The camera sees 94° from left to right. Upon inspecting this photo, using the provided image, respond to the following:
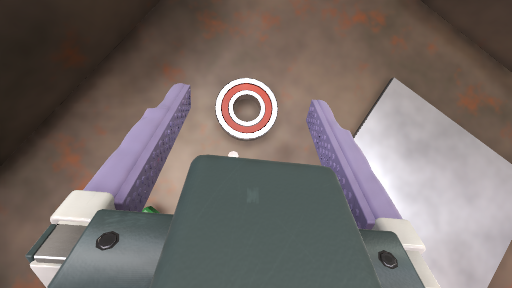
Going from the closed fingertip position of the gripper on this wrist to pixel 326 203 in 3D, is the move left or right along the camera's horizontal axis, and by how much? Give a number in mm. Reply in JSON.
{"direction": "right", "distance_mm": 16}

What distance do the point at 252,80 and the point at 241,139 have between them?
0.059 meters

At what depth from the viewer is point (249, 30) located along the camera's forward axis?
26.2 cm

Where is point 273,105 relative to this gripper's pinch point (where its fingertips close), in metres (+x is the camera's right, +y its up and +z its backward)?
(0.021, 0.010, -0.072)

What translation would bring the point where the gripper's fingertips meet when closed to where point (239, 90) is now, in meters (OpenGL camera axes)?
(-0.013, 0.025, -0.071)

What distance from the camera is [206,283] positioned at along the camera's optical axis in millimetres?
30

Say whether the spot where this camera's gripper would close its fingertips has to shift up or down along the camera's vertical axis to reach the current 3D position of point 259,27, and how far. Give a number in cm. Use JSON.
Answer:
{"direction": "up", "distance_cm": 9.9}

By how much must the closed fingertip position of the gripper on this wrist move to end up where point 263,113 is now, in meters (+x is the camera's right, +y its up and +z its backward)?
(0.011, 0.002, -0.070)

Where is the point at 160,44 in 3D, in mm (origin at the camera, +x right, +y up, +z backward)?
(-99, 103, -251)

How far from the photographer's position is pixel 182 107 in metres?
0.140

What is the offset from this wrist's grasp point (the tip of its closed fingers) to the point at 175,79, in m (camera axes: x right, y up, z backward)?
(-0.079, 0.038, -0.082)

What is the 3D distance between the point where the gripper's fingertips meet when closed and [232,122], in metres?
0.070

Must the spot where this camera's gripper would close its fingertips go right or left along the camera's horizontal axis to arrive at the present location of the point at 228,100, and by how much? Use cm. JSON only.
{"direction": "left", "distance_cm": 2.3}

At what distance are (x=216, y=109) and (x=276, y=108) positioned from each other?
5.8 cm

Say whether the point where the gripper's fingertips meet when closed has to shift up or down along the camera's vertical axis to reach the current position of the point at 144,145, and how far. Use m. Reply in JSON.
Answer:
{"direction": "down", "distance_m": 0.029}

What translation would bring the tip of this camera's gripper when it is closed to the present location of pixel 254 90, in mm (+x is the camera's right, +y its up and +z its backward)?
(2, 25, -73)

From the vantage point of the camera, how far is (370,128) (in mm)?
255

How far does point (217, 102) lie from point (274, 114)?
5.7cm

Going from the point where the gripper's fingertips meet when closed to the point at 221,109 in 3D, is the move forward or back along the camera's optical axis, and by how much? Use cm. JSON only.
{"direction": "forward", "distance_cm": 6.8}

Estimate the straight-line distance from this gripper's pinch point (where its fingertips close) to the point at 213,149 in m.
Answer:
0.093
